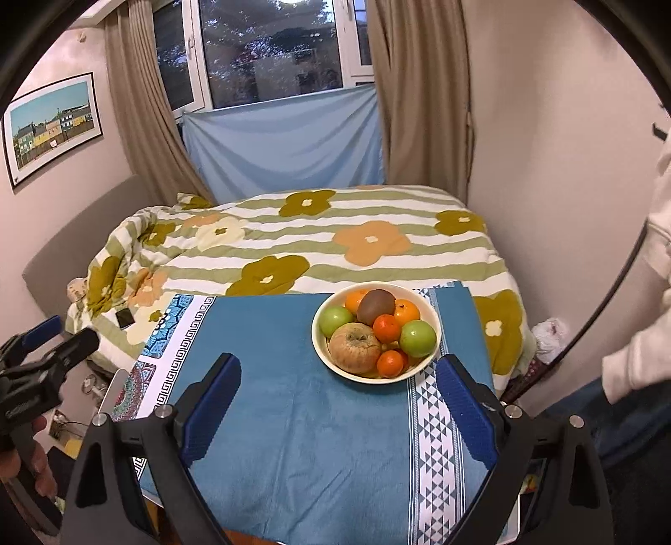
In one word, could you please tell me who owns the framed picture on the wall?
Unknown
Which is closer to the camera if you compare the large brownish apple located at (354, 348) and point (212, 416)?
point (212, 416)
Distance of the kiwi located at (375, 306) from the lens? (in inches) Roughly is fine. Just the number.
14
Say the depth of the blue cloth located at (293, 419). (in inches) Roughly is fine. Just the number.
13
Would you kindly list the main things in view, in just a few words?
Fruit bowl, tablecloth, bed, duvet, curtains, window, framed picture, gripper
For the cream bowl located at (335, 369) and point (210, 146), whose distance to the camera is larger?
point (210, 146)
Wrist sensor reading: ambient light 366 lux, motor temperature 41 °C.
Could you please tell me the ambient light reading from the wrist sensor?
The ambient light reading is 366 lux.
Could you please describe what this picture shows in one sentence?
A bowl of fruit sits on a table covered with a blue patterned cloth, in front of a bed beneath a window, with dark gripper fingers in the foreground.
